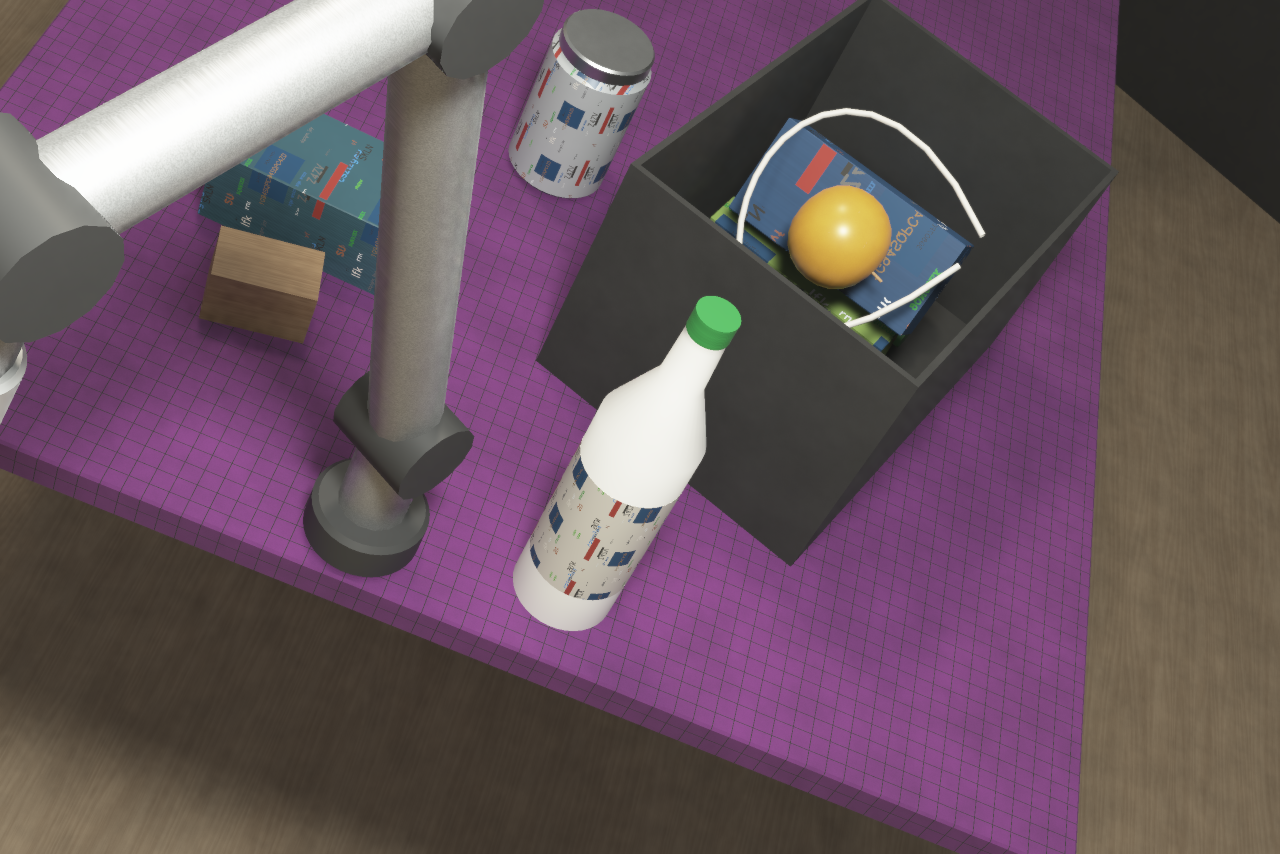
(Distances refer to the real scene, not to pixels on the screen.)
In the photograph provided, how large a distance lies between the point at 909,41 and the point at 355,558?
67.5cm

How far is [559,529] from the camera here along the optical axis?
130.4 centimetres

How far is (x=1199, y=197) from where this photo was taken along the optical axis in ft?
11.87

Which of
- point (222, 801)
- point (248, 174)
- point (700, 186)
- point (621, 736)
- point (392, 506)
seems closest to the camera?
point (392, 506)

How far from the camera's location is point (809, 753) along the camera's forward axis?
137.4 cm

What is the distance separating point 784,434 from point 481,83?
531mm

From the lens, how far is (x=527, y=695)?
236.1 cm

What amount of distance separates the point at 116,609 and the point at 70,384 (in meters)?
0.94

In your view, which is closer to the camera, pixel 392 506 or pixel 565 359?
pixel 392 506

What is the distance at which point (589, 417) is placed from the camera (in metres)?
1.50

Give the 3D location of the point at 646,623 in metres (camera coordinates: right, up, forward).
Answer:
(0.005, -0.143, 1.395)

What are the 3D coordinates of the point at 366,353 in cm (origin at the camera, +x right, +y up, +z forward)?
(-20.9, 5.6, 146.4)

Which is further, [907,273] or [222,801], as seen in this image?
[222,801]

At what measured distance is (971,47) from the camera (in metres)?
2.05

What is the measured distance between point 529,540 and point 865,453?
9.85 inches

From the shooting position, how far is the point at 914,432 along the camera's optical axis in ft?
5.34

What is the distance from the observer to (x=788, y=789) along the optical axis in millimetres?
2412
